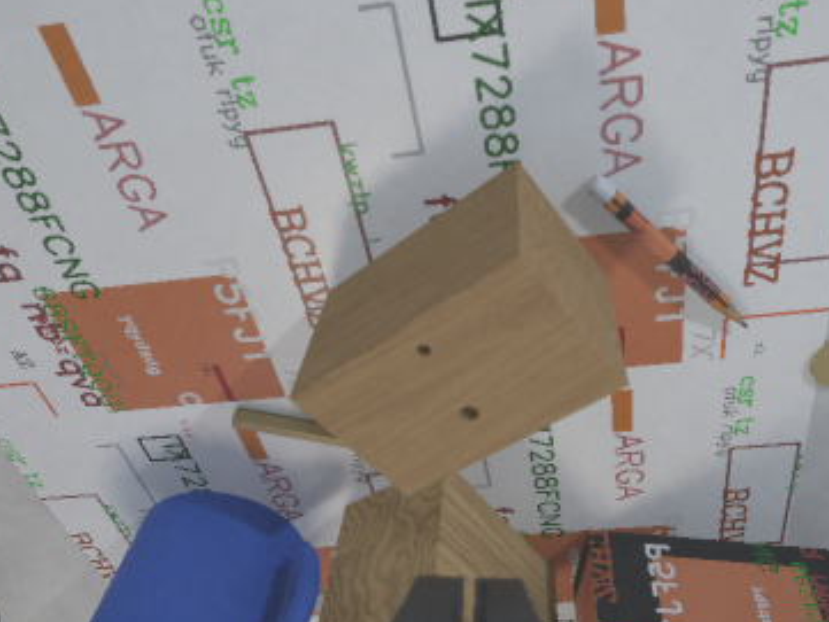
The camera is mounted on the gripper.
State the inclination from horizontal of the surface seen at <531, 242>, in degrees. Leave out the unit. 90
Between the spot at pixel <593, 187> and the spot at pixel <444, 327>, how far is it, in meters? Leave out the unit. 0.073
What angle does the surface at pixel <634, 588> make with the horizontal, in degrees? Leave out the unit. 90
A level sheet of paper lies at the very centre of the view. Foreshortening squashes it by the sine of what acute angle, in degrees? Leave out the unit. 54
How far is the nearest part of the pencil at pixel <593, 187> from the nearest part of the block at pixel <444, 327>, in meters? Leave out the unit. 0.013
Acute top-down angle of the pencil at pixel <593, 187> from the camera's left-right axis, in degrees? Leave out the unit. 39
